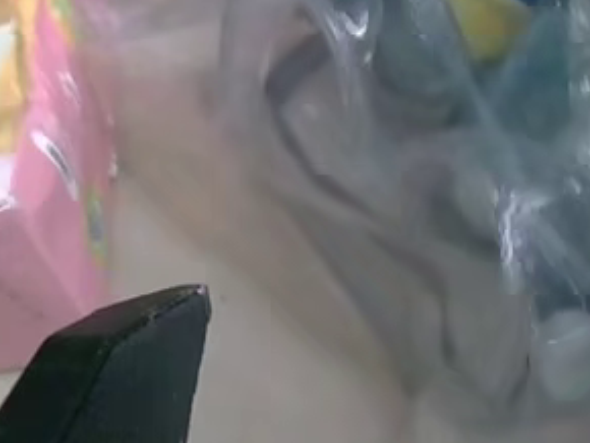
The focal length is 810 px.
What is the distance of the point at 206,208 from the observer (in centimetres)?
24.2

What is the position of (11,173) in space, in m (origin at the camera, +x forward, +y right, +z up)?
(0.177, -0.059, 0.010)

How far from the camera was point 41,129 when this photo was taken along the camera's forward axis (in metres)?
0.20

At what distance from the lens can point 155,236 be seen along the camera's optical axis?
23.5cm

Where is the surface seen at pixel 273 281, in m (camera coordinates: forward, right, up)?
(0.224, -0.005, -0.017)

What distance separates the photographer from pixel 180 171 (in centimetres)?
25.2

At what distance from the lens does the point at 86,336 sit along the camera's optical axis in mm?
80

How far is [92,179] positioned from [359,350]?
86mm

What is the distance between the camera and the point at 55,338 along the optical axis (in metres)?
0.08

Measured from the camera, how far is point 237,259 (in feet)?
0.75

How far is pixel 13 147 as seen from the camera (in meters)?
0.18

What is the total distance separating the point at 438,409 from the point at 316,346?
0.04m

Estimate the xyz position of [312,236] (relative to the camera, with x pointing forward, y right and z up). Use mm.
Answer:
(231, 5, -5)

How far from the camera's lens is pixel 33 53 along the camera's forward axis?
20.6cm
